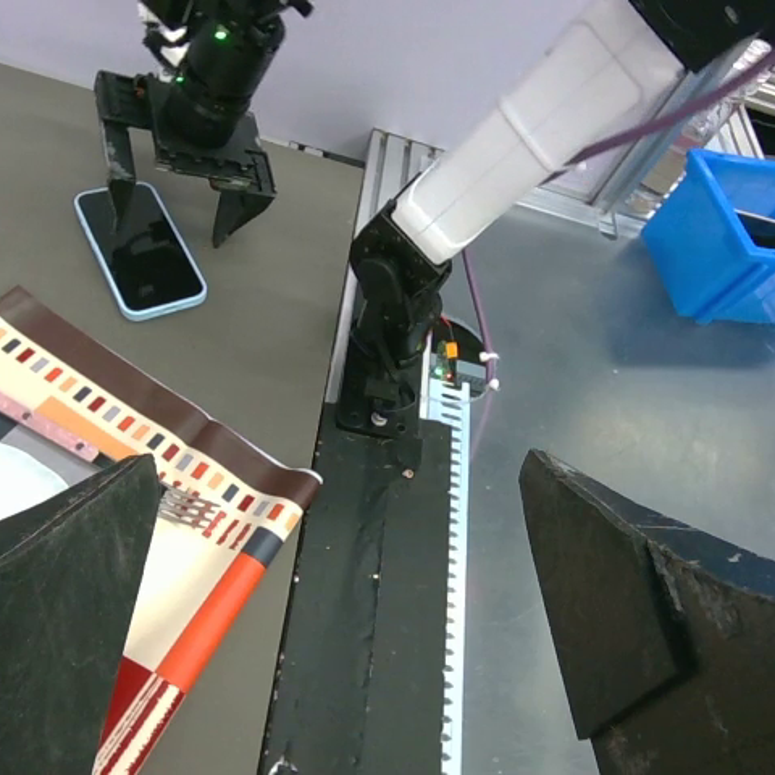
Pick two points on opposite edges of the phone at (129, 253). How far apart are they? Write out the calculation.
Actual size ≈ 7.8 cm
Edges: (100, 267), (176, 232)
Size in the image = √((176 - 100)² + (267 - 232)²) = 84 px
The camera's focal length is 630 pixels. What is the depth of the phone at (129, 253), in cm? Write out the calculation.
Distance = focal length × actual size / size in the image = 630 × 7.8 / 84 = 58.5 cm
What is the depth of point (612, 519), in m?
0.100
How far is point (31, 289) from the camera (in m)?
0.524
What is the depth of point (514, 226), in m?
0.717
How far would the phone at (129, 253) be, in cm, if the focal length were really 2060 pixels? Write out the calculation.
Distance = focal length × actual size / size in the image = 2060 × 7.8 / 84 = 191.3 cm
